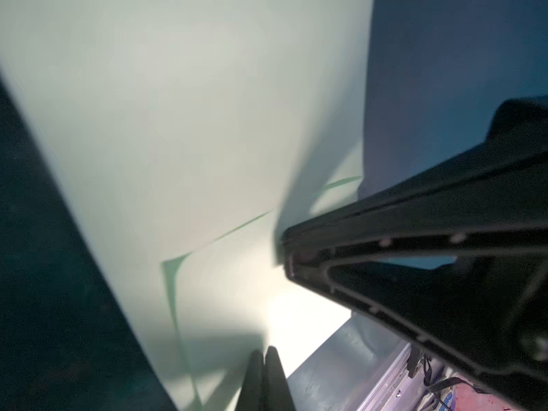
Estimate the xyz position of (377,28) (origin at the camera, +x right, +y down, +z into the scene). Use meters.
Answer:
(0.036, -0.058, 0.085)

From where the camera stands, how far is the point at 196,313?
67mm

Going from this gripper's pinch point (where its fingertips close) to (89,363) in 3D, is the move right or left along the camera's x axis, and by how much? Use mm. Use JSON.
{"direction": "left", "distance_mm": 40}

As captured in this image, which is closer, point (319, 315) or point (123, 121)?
point (123, 121)

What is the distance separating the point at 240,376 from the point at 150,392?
36 millimetres

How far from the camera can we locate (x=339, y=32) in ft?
0.24

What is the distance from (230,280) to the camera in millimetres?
72

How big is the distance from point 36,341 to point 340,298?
79 millimetres

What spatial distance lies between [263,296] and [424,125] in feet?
0.40

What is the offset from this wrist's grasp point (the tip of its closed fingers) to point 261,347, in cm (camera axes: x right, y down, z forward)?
(0.0, -0.1, 0.1)

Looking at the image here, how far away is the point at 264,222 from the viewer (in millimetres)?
75

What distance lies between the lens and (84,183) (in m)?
0.04

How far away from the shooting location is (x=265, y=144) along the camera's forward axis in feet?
0.22

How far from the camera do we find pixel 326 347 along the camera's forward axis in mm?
135

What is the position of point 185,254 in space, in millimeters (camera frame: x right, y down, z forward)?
(-24, 12, 60)

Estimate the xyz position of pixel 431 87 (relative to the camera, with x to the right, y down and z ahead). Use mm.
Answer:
(81, -56, 125)

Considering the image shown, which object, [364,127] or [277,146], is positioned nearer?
[277,146]

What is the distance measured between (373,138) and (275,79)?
60 millimetres

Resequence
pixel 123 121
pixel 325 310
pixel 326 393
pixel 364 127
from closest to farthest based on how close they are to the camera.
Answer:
1. pixel 123 121
2. pixel 364 127
3. pixel 325 310
4. pixel 326 393

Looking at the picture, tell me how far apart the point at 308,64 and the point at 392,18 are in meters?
0.05

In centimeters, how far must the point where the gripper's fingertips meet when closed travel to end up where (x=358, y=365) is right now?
13.4

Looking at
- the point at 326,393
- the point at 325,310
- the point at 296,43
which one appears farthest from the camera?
the point at 326,393

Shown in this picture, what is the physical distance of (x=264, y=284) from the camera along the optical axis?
0.08m

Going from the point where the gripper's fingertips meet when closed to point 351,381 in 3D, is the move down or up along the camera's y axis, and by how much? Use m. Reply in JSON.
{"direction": "down", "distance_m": 0.079}

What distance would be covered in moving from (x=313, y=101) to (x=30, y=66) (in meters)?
0.07

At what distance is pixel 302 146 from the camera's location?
7.8cm

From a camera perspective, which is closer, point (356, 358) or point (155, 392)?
point (155, 392)
